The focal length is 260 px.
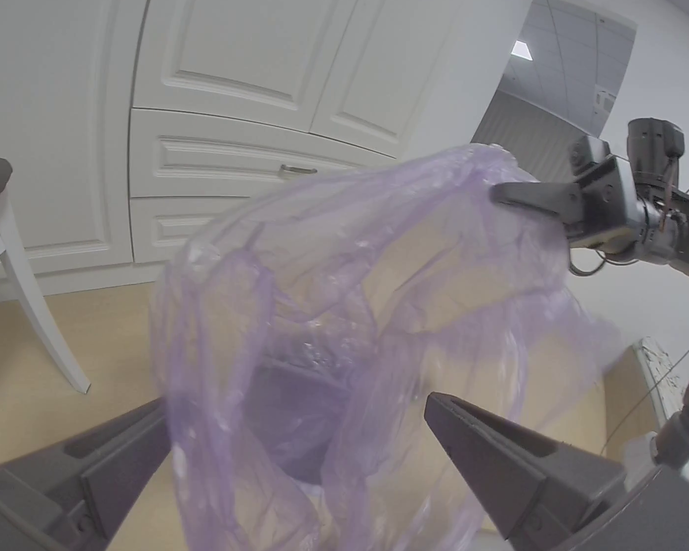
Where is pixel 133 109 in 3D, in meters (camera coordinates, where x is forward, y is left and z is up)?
(0.303, 0.359, 0.297)

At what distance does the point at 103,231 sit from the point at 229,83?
0.412 meters

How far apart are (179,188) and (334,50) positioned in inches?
18.33

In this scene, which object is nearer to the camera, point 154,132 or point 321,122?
point 154,132

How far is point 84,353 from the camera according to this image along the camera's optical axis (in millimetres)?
356

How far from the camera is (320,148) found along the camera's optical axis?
62.2 cm

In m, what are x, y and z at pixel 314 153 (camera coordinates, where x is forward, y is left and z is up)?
(0.621, 0.071, 0.318)

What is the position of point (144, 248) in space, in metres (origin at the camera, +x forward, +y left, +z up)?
(0.494, 0.473, 0.066)

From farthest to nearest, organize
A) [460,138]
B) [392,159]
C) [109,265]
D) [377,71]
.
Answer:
[460,138], [392,159], [377,71], [109,265]

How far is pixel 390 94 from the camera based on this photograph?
2.079 ft

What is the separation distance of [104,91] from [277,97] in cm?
34.0

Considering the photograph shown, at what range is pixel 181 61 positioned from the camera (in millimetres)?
304

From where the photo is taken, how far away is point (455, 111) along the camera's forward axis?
163.1cm

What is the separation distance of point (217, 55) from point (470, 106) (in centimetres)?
206.3

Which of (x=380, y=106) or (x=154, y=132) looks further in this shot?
(x=380, y=106)

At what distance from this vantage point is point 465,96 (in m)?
1.583

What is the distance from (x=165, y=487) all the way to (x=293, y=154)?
29.39 inches

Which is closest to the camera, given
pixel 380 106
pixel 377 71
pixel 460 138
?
pixel 377 71

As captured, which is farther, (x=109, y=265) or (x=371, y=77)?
(x=371, y=77)

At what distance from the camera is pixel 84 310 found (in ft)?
1.368

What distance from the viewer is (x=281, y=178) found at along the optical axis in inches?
24.07

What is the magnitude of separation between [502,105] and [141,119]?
6855 mm

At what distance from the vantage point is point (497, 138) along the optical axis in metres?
4.885
